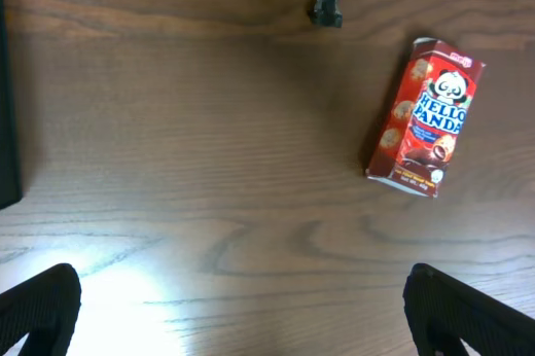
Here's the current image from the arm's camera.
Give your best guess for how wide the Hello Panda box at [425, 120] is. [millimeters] Roughly 66 mm
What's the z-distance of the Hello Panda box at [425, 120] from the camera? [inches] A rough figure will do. Roughly 13 in
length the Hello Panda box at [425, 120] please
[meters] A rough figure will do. Roughly 0.14 m
